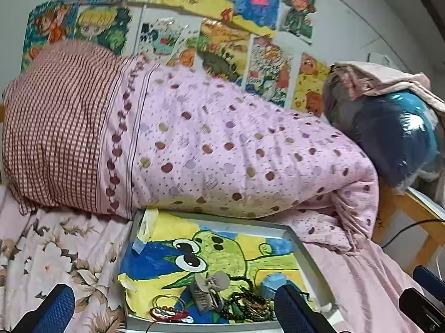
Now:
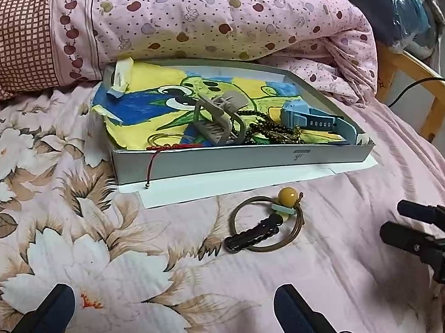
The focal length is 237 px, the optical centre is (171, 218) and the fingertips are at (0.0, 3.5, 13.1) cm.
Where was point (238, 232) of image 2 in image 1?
out of view
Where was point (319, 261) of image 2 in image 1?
out of view
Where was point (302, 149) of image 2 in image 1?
[261, 325]
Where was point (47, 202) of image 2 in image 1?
[80, 332]
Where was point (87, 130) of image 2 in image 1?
[112, 278]
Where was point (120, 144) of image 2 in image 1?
[132, 308]
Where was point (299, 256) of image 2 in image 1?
out of view
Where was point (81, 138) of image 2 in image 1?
[107, 286]
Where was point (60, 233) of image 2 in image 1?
out of view
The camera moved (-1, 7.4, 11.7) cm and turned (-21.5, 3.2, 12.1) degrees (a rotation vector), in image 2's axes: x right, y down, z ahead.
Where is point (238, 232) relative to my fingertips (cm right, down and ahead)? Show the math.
In image 1: out of view, so can't triangulate
Depth ≈ 17.1 cm
Right of the camera ≈ 5.0 cm
Down from the camera ≈ 1.0 cm
From the fingertips = (right, down, depth) - fingertips = (5.0, 1.0, 17.1) - (0.0, 3.5, 13.1) = (5.0, -2.5, 4.0) cm
Would the fingertips close on that exact spot? no
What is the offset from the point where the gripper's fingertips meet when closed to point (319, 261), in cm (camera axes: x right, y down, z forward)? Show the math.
In image 1: out of view, so can't triangulate
Depth ≈ 15.8 cm
Right of the camera ≈ 11.7 cm
Down from the camera ≈ 3.4 cm
From the fingertips = (right, down, depth) - fingertips = (11.7, 3.4, 15.8) - (0.0, 3.5, 13.1) = (11.7, -0.1, 2.7) cm
Would the fingertips close on that exact spot? no
